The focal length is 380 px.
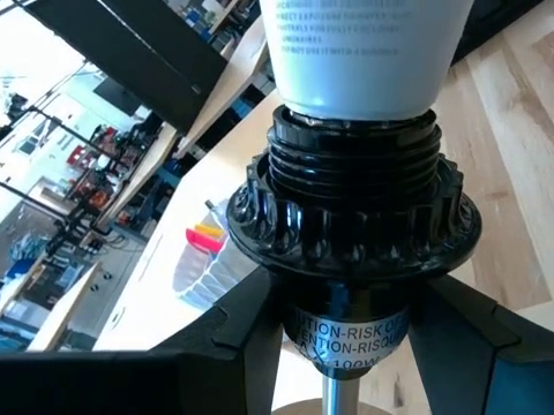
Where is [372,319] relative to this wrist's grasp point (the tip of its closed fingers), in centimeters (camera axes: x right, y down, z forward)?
(-0.1, 0.5, -2.8)

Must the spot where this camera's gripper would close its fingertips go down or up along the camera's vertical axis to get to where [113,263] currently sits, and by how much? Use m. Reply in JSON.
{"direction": "down", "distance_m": 0.514}

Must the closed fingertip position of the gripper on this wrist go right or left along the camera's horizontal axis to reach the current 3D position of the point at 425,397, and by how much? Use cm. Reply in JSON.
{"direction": "right", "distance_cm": 7.7}

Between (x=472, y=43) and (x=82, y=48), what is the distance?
7.670 ft

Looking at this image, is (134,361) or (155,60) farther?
(155,60)

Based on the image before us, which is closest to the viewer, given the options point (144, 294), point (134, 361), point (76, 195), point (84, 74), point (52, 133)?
point (134, 361)

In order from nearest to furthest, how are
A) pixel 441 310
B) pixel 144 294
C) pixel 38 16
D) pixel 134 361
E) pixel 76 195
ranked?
pixel 134 361, pixel 441 310, pixel 144 294, pixel 38 16, pixel 76 195

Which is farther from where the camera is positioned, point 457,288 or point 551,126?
point 551,126

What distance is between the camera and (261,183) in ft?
0.267

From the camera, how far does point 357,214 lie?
6.9 centimetres

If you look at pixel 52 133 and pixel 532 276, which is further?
pixel 52 133

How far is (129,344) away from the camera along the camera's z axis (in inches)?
34.17

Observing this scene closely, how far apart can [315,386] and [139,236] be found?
3.435m

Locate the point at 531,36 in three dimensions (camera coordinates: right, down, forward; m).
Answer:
(0.257, -0.173, 0.351)

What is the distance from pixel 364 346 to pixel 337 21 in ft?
0.218

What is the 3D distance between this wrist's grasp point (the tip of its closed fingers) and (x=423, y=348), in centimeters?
3.0

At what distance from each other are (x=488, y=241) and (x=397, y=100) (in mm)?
243

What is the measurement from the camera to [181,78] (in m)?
2.710

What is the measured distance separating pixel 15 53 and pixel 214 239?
5127mm

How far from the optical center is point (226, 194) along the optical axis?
3.122 feet

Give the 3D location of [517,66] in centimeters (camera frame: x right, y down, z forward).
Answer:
(23.6, -13.9, 34.3)

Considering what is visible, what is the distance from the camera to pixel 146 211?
11.746 feet

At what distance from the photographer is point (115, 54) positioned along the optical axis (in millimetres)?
2377

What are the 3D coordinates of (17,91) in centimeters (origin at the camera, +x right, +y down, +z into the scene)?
(-276.5, -124.6, 429.5)

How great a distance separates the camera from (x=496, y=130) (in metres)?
0.318

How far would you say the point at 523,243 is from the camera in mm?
240

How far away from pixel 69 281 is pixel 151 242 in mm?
2924
